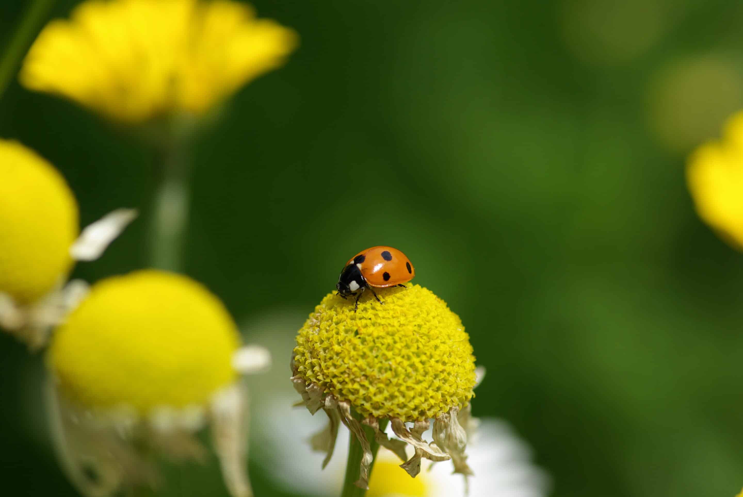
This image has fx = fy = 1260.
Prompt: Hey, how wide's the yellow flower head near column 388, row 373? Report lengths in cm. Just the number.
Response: 1.7

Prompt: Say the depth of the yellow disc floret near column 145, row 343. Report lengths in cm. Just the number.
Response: 13.1

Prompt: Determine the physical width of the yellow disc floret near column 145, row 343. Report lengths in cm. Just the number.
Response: 2.0

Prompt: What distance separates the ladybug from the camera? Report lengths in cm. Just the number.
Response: 11.6

